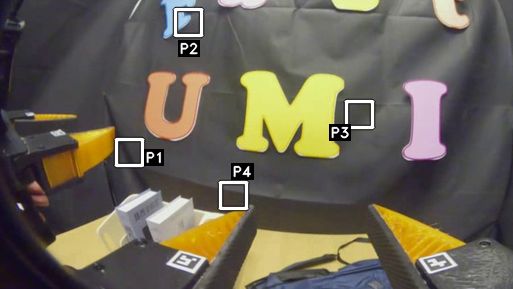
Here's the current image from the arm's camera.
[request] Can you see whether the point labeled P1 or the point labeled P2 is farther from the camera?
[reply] The point labeled P1 sits farther back.
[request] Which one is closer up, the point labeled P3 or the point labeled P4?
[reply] The point labeled P3 is nearer.
